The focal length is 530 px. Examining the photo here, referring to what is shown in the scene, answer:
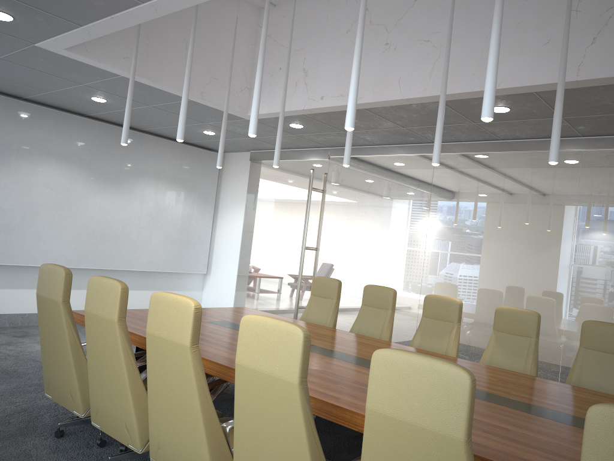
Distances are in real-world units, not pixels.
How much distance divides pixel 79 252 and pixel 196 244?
7.91ft

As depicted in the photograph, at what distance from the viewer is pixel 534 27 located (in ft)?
16.3

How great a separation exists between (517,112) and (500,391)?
3.34m

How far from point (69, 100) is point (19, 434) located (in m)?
5.17

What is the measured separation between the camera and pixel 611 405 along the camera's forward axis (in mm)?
1637

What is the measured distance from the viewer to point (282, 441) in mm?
2560

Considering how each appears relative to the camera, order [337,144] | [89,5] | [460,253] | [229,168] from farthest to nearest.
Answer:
[229,168] > [337,144] > [460,253] > [89,5]

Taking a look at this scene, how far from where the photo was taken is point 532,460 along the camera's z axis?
8.24 feet

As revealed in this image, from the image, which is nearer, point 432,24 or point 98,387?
point 98,387

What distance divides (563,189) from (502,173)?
2.71 feet

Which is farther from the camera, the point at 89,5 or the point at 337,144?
the point at 337,144

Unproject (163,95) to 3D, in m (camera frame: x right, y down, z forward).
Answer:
(-1.86, -1.75, 6.90)

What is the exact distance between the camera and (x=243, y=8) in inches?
285

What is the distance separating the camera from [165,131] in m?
9.48

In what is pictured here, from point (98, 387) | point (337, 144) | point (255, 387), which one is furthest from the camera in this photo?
point (337, 144)

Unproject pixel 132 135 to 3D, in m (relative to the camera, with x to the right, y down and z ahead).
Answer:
(-3.08, -1.67, 9.41)

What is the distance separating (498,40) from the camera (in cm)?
311

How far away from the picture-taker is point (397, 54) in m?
5.92

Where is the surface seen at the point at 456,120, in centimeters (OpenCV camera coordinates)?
(183, -134, 649)

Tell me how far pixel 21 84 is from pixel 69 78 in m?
1.07

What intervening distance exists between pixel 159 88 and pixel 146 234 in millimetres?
3854

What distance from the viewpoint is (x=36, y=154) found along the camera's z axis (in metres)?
8.20

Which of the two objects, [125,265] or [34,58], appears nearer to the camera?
[34,58]
